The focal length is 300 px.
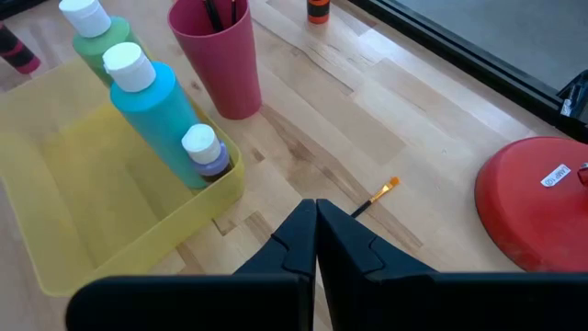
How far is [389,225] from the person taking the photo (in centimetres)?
29.4

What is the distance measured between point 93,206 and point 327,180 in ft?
0.848

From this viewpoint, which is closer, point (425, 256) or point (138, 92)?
point (138, 92)

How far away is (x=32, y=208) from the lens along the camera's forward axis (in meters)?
0.274

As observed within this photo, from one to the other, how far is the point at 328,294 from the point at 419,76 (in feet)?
1.192

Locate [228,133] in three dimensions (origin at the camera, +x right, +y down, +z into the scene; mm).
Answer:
(-76, -35, 361)

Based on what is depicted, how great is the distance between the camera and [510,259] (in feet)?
0.883

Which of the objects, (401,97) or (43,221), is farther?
(401,97)

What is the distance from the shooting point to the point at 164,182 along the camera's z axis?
1.100 ft

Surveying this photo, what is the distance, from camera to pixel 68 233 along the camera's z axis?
301 mm

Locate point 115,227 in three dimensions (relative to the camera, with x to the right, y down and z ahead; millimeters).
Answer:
(-186, 68, 314)

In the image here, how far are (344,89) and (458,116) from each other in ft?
0.453

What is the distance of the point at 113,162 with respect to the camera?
0.354 m

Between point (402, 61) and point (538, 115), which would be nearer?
point (538, 115)

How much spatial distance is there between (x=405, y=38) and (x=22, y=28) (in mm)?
621

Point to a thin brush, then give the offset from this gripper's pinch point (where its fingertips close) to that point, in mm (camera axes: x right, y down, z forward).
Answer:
(378, 195), offset (79, 15, 198)

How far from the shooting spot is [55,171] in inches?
13.89

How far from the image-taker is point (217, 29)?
308 millimetres
